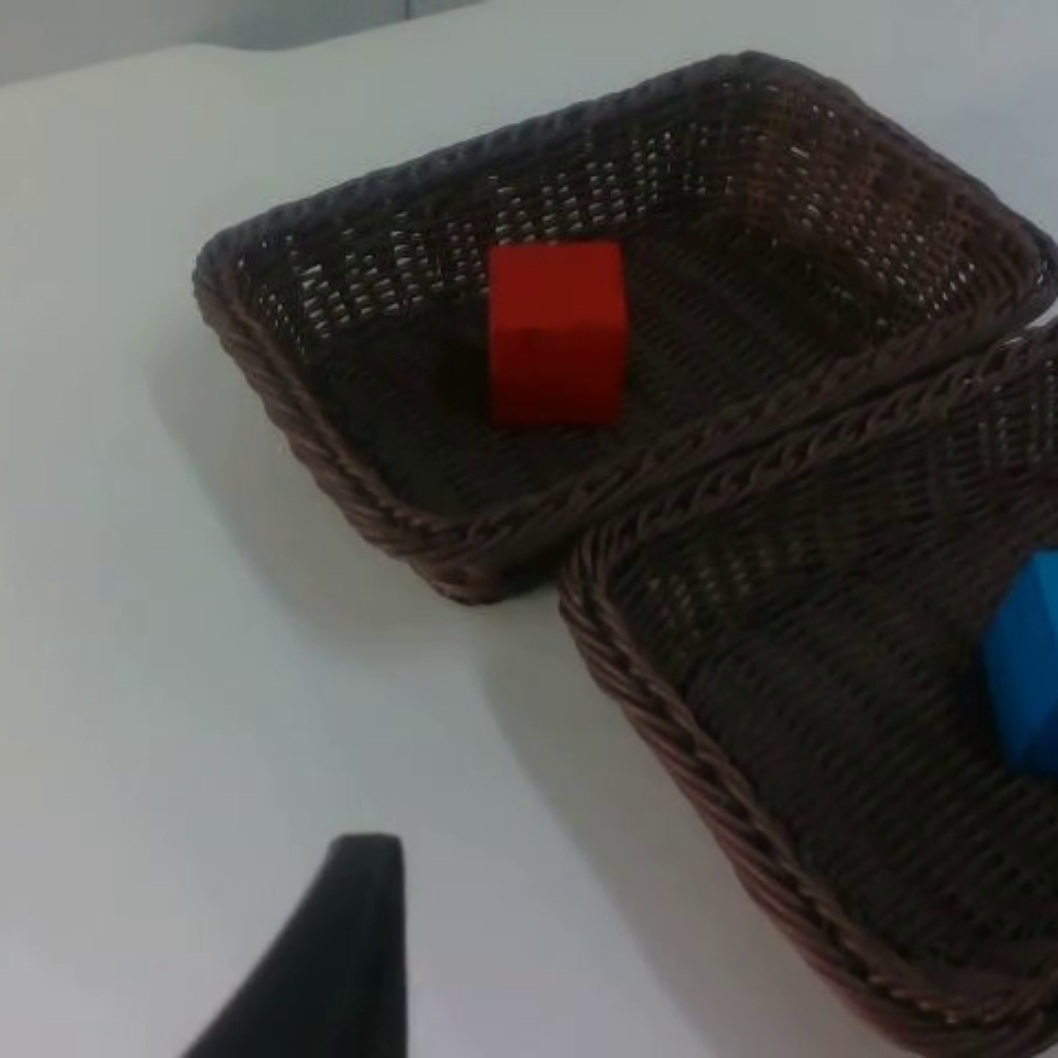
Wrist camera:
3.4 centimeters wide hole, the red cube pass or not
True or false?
False.
